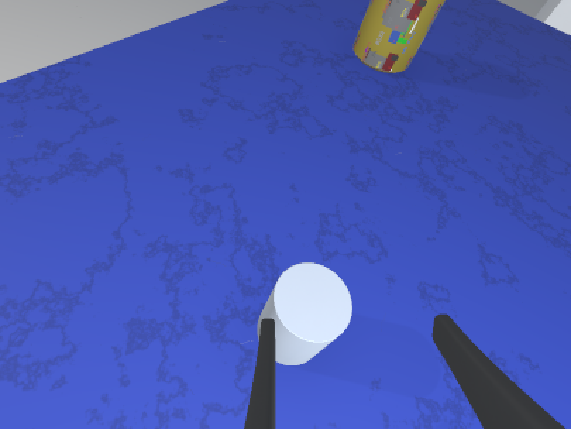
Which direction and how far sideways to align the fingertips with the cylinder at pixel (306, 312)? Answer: left: 0.6 inches
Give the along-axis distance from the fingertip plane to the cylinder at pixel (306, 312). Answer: 1.3 inches
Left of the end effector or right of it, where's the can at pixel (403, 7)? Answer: right
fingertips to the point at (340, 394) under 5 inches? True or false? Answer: true
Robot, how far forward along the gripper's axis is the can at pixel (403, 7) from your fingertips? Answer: 11.3 inches
